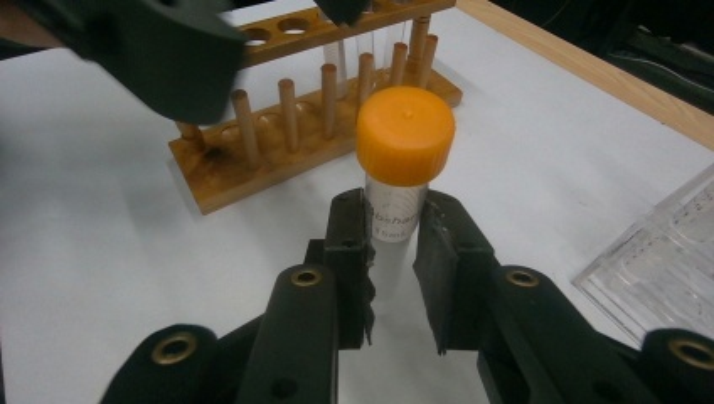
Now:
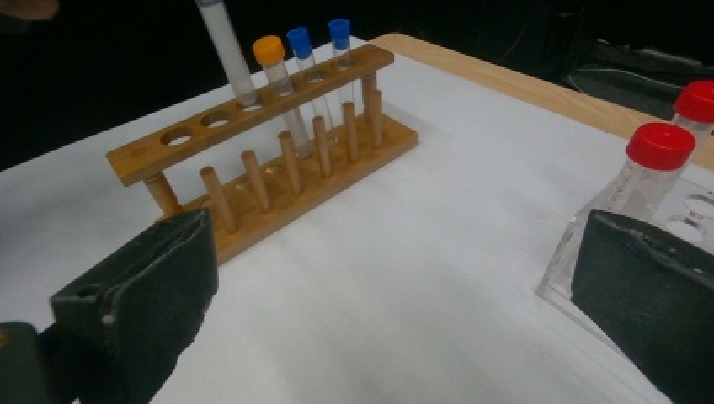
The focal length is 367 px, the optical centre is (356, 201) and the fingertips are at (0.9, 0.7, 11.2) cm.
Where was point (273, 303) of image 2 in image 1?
[290, 252]
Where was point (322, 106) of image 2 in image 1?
[369, 44]
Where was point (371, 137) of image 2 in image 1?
[414, 88]
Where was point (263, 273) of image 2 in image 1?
[282, 218]
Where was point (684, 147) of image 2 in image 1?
out of view
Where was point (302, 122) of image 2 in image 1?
[343, 57]
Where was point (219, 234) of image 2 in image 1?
[239, 168]
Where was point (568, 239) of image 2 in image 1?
[632, 236]
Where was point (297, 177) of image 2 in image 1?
[332, 118]
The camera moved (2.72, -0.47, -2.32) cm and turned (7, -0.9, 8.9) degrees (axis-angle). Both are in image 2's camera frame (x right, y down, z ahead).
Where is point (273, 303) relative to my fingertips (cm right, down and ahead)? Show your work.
Match in image 1: (290, 252)
Lens distortion: small
With the camera's turn undone = (290, 252) rotated by (-7, 0.9, -8.9) degrees = (307, 308)
Shift in x = 307 - 273 = 34 px
Pixels from centre = 307 - 356 = -49 px
Depth = (focal length * move right - pixels from centre * move ahead) / shift = (367 * 2.72 - (-49) * (-2.32)) / 34 = (998.24 - 113.68) / 34 = 884.56 / 34 = 26.0 cm
Right of the camera = (x - centre x) * depth / focal length = (273 - 356) * 26.0 / 367 = -5.9 cm
Down from the camera = (y - centre y) * depth / focal length = (303 - 201) * 26.0 / 367 = 7.2 cm
Offset = (right, down, depth) - fingertips = (-5.9, 7.2, 26.0) - (0.9, 0.7, 11.2) = (-6.8, 6.5, 14.8) cm
Is that point where the fingertips would close? no
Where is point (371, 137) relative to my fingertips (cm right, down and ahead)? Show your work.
Match in image 1: (414, 88)
Lens distortion: small
With the camera's turn undone = (414, 88) rotated by (-7, 0.9, -8.9) degrees = (404, 127)
Shift in x = 404 - 371 = 33 px
Pixels from centre = 404 - 356 = 48 px
Depth = (focal length * move right - pixels from centre * move ahead) / shift = (367 * 2.72 - 48 * (-2.32)) / 33 = (998.24 - (-111.36)) / 33 = 1109.6 / 33 = 33.6 cm
Right of the camera = (x - centre x) * depth / focal length = (371 - 356) * 33.6 / 367 = 1.4 cm
Down from the camera = (y - centre y) * depth / focal length = (137 - 201) * 33.6 / 367 = -5.9 cm
Offset = (right, down, depth) - fingertips = (1.4, -5.9, 33.6) - (0.9, 0.7, 11.2) = (0.5, -6.6, 22.4) cm
Is that point where the fingertips would close? no
